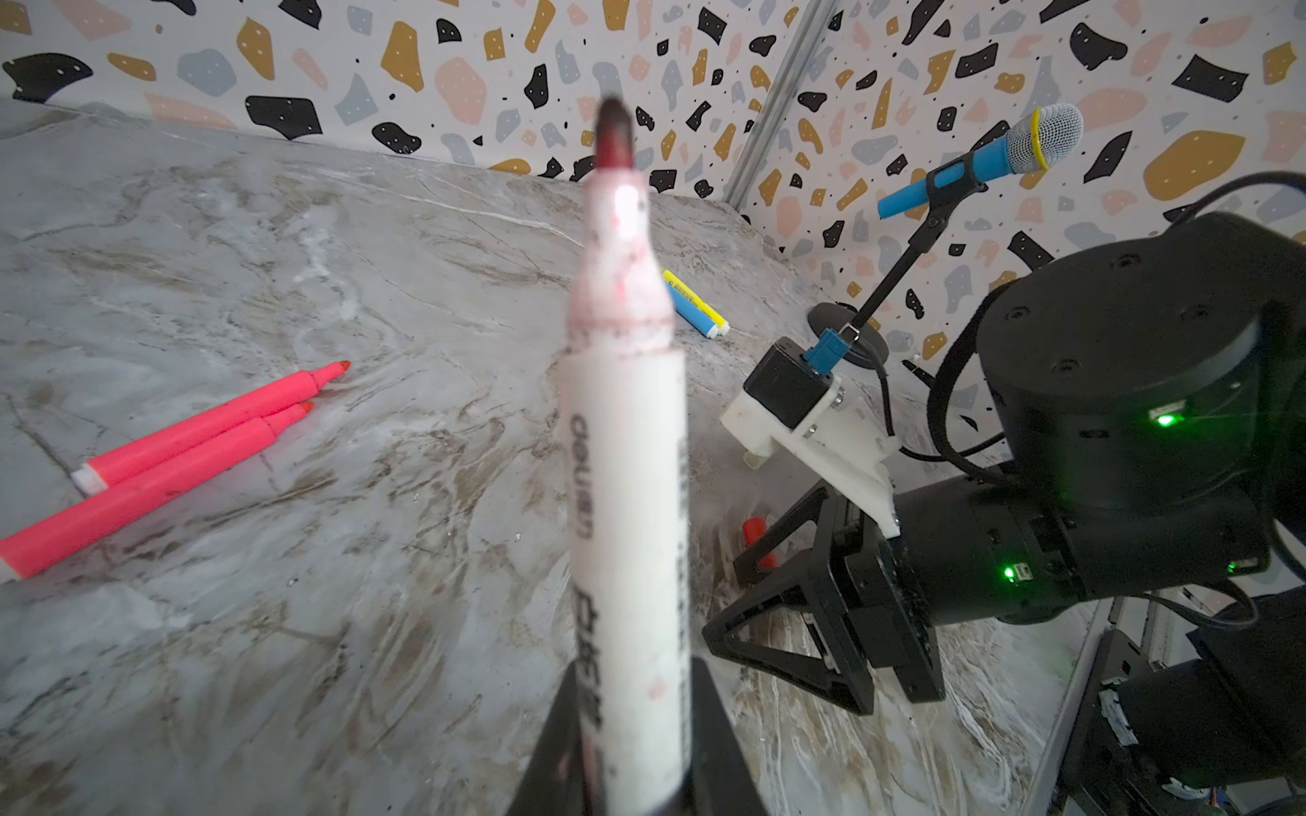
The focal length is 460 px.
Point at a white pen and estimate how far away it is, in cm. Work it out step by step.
Location: (627, 460)
Edge pixels: (566, 458), (687, 455)
Span in pixels = √((687 - 566)² + (458 - 455)²) = 121 px
Physical span ≈ 1.3 cm
Depth = focal length · physical span / span in pixels = 460 · 1.3 / 121 = 4.9 cm
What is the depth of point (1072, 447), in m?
0.13
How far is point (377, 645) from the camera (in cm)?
20.2
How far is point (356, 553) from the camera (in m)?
0.22
